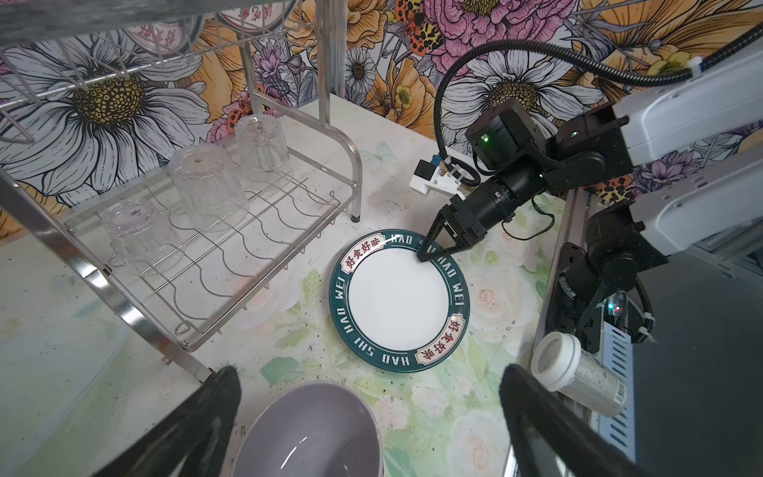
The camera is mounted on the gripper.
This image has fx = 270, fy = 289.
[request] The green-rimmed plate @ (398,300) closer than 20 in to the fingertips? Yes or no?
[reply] yes
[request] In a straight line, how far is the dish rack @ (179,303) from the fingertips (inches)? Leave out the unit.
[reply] 15.1
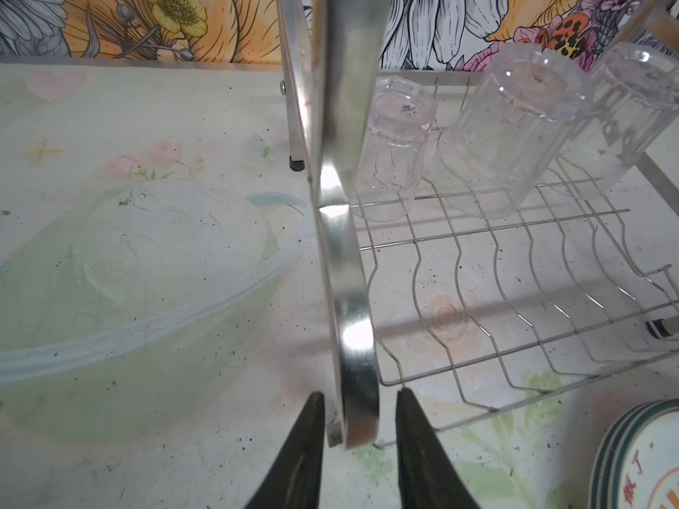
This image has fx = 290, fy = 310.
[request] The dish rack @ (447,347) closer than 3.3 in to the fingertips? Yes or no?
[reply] no
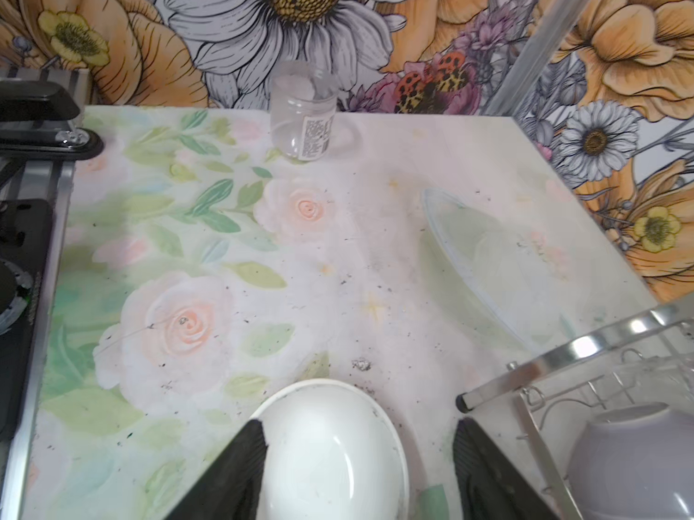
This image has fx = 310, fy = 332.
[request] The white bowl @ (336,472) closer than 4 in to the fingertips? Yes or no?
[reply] no
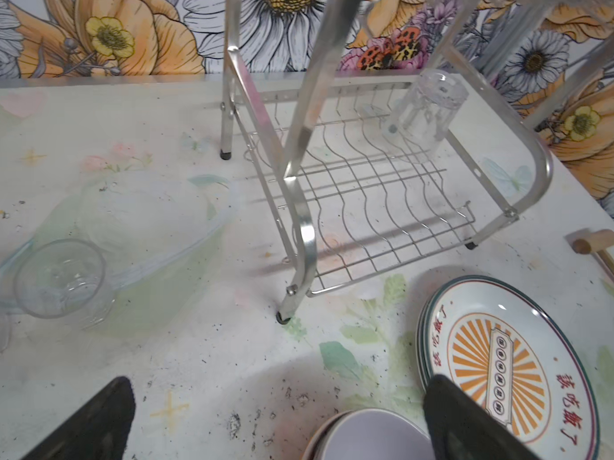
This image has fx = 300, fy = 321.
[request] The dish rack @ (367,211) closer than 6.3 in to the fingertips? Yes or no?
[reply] no
